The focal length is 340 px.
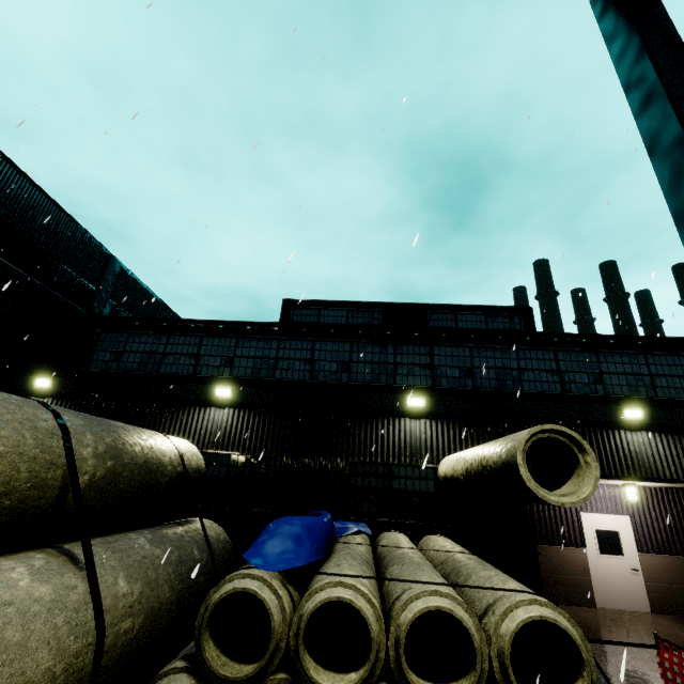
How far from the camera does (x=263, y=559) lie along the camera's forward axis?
14.4 ft

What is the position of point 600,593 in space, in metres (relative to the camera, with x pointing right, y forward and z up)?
(7.55, 10.01, -7.37)

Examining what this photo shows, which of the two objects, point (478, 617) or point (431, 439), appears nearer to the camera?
point (478, 617)

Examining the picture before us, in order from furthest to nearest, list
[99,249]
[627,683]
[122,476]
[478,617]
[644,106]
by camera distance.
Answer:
[99,249] > [627,683] > [122,476] > [478,617] > [644,106]

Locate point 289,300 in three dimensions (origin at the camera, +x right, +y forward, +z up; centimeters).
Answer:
(-239, 1545, 186)

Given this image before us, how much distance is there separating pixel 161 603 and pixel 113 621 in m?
1.01

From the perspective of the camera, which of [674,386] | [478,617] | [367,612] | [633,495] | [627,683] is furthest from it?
[674,386]

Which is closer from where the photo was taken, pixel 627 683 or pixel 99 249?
pixel 627 683

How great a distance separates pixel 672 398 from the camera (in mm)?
10203

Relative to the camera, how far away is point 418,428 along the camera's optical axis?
10102 millimetres

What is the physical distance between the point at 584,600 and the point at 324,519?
31.8 feet

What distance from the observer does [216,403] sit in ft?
35.1

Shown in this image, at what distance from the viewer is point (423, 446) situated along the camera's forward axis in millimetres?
9898

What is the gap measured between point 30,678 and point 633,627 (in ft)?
39.9

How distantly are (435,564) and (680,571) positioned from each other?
9.15 m

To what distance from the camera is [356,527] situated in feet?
25.9

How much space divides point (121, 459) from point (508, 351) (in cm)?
1060

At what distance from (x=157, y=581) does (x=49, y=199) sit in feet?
65.9

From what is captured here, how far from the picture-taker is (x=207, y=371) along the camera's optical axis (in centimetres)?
1128

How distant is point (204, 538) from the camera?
22.4ft

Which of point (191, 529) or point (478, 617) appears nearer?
point (478, 617)

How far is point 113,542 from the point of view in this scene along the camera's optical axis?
4.89 metres

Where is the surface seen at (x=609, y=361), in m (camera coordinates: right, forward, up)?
(8.39, 10.72, -0.62)
